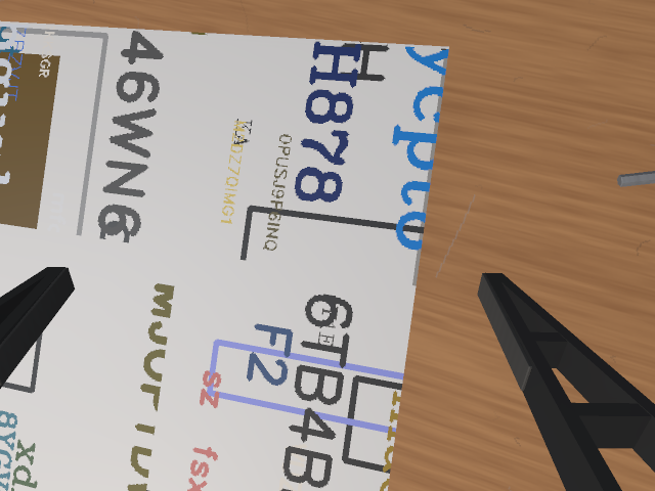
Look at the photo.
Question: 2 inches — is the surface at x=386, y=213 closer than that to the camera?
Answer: no

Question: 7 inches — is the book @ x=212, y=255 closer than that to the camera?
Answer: yes

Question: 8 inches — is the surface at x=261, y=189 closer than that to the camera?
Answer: yes

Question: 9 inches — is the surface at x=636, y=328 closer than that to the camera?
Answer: yes

